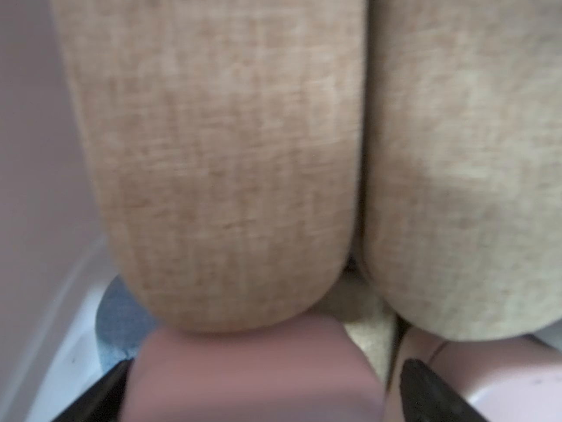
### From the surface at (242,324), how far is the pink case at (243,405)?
about 1.6cm

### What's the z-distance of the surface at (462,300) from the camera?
about 7.4cm

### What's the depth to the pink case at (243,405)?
about 6.6cm

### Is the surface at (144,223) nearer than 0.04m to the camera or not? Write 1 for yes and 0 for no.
0

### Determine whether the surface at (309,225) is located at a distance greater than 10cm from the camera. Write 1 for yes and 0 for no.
0

